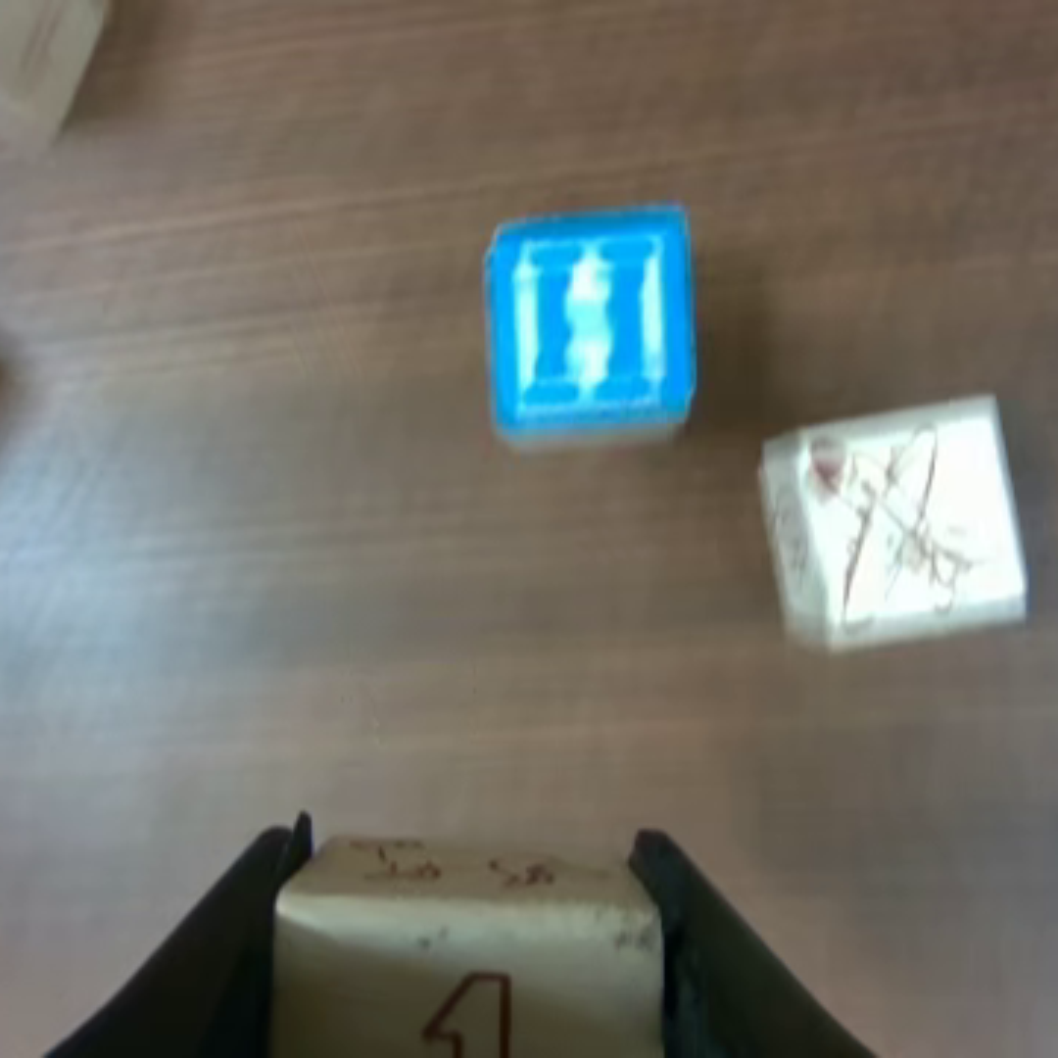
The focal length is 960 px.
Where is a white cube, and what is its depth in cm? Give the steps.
Location: (886, 489)
Edges: (874, 417), (911, 637)
Size in the image = √((911 − 874)² + (637 − 417)²) = 223 px
Real size ≈ 3.3 cm
Depth = focal length × real size / size in the image = 960 × 3.3 / 223 = 14.2 cm
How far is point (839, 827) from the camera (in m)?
0.17
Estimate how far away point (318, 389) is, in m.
0.18
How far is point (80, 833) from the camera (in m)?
0.19
